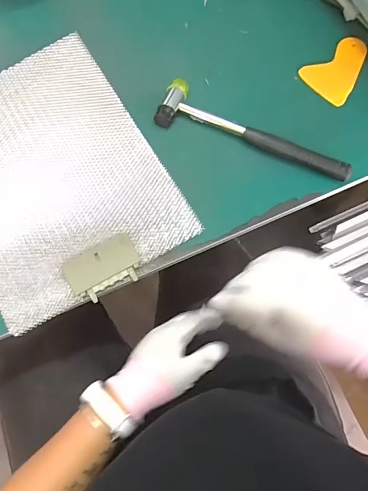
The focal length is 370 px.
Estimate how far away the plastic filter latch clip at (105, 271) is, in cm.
42.9
